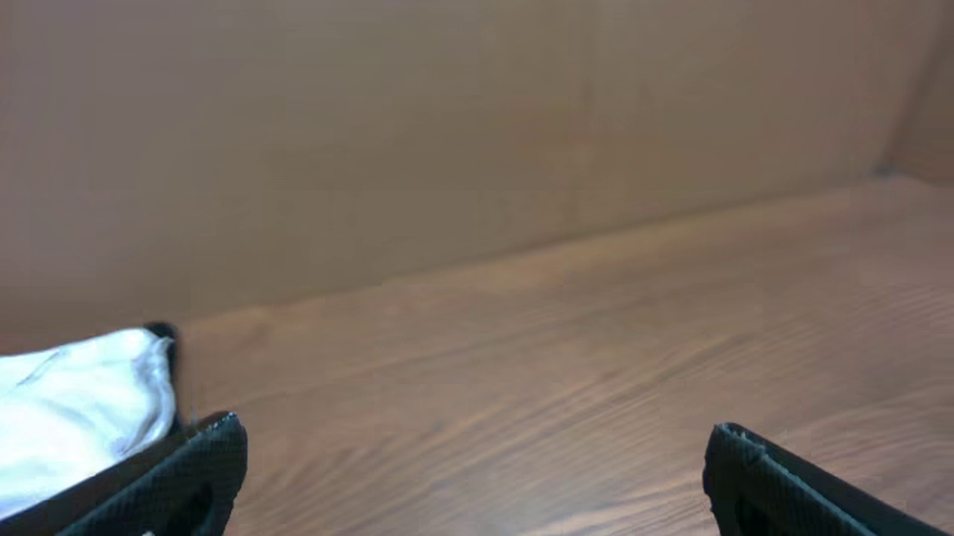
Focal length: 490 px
Measured only along the gripper's pointing direction, how far away from the fingertips is the cloth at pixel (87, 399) (meters)? Just the number.
0.231
Is the cloth left or right of the gripper, and by how much (meters)? Just the number. Use signs: + is right.
-0.318
